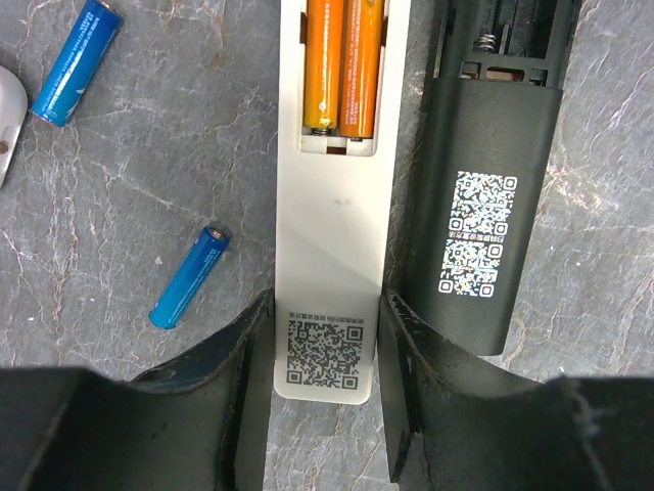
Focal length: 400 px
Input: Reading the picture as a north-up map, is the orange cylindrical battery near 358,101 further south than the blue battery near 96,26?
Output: yes
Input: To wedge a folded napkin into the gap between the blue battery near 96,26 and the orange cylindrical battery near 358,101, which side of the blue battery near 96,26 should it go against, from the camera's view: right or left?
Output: right
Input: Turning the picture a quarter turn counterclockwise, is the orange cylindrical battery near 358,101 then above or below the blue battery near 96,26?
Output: above
